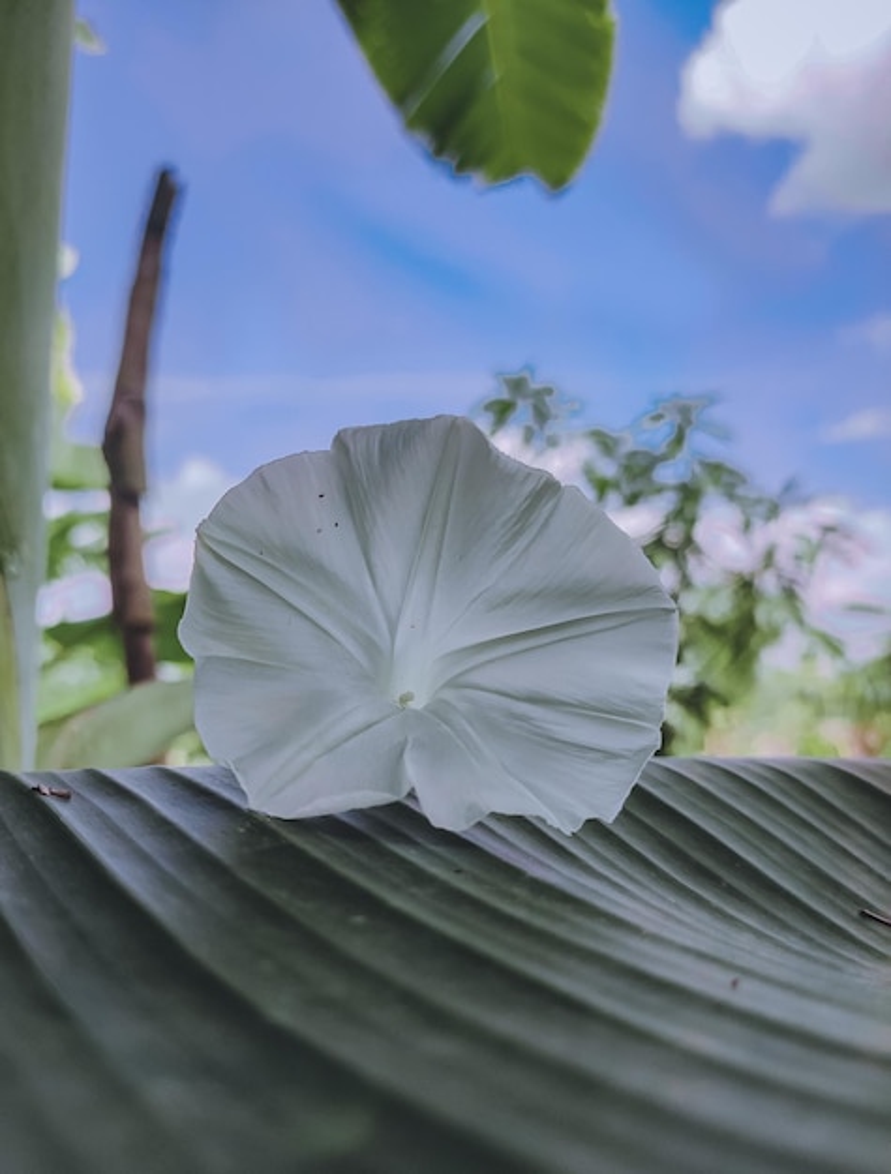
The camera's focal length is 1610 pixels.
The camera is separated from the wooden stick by 142.5 centimeters.
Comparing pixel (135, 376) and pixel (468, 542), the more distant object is pixel (135, 376).
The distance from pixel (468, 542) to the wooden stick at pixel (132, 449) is 57.7 centimeters.
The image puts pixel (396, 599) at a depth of 93.7 centimeters.
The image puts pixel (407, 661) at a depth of 94.3 centimeters.
